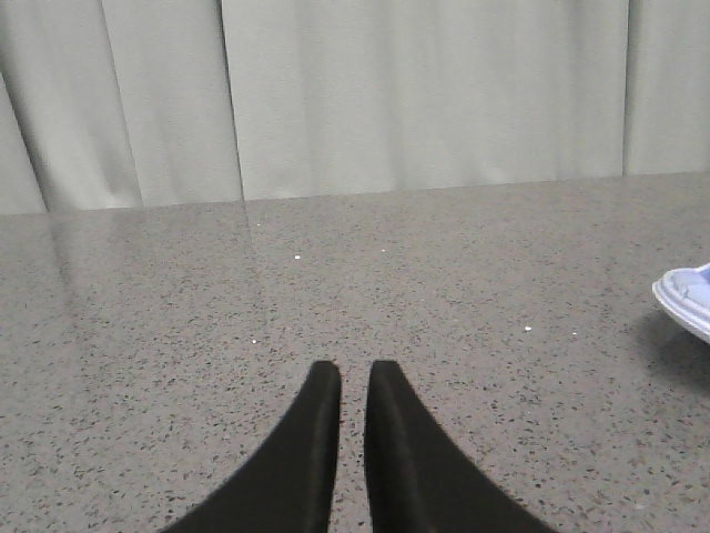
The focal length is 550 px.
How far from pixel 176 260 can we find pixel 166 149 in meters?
0.20

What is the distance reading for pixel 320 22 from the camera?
0.57 m

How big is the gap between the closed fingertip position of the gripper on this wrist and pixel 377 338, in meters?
0.21

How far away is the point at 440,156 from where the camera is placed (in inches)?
25.31

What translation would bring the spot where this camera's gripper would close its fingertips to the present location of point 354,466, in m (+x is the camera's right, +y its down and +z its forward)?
(0.000, 0.061, 0.116)

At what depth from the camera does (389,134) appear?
0.63 meters

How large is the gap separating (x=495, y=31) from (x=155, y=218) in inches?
16.46

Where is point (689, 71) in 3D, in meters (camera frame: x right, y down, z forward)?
(0.356, -0.184, 0.588)

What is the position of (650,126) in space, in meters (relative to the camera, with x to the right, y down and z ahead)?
(0.326, -0.131, 0.610)

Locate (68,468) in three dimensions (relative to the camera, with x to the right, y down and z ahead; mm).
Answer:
(-127, 99, 245)

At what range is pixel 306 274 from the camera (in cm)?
42.7

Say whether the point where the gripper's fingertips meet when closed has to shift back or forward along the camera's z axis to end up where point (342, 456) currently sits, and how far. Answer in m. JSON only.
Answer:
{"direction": "forward", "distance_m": 0.122}

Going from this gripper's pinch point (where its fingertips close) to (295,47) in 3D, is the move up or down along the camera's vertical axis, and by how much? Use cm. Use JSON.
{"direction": "up", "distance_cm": 24.1}

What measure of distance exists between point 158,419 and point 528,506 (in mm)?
175

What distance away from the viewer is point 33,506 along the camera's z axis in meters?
0.23

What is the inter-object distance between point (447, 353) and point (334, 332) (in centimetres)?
7.2

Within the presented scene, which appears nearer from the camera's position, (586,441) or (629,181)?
(586,441)

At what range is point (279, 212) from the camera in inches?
23.31

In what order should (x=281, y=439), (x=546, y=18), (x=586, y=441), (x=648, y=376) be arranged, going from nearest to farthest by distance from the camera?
1. (x=281, y=439)
2. (x=586, y=441)
3. (x=648, y=376)
4. (x=546, y=18)

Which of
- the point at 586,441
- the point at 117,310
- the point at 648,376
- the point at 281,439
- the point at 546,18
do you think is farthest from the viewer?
the point at 546,18

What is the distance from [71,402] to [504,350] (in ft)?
0.77

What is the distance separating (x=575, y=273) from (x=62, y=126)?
0.56 metres

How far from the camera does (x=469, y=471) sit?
0.07 meters

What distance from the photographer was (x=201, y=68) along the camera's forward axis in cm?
59.4

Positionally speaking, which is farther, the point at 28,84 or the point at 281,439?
the point at 28,84

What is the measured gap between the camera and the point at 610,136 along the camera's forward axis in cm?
61.8

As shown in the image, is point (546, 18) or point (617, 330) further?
point (546, 18)
